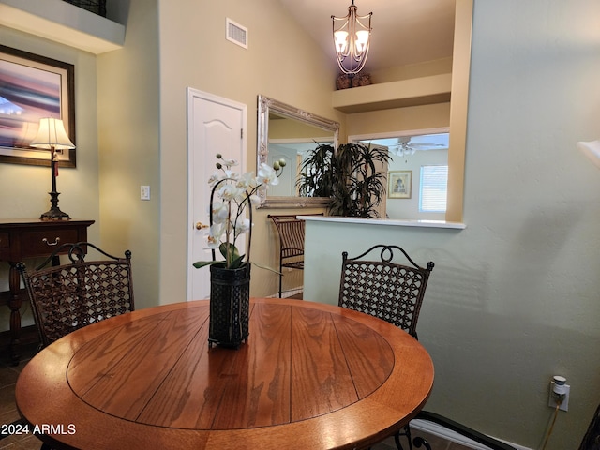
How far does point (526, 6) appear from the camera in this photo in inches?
64.4

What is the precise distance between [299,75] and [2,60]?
9.19 ft

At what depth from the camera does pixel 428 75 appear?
4.74m

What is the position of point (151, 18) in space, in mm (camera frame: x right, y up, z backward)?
(-1127, 1568, -2740)

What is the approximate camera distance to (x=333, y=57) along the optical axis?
4.89 m

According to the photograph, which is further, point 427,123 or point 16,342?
point 427,123

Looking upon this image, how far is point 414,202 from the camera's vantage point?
8227mm

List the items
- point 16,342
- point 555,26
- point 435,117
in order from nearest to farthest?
point 555,26 < point 16,342 < point 435,117

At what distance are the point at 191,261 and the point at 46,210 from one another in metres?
1.21

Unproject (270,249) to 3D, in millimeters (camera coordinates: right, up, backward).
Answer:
(-330, -277, -4035)

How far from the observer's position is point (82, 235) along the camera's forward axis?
2.72 metres

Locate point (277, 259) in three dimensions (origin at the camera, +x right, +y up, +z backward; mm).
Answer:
(-262, -390, -4121)

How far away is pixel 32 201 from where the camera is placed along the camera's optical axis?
2826 mm

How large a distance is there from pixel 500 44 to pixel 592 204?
833mm

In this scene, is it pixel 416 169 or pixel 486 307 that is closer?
pixel 486 307

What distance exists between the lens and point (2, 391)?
6.93 feet

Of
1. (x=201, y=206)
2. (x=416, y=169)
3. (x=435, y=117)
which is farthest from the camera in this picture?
(x=416, y=169)

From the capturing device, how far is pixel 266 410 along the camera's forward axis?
2.49ft

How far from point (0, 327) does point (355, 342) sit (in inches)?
117

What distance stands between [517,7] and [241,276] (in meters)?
1.74

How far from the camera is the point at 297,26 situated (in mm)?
4223

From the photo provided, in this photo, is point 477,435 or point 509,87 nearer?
point 477,435

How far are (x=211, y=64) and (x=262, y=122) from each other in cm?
79
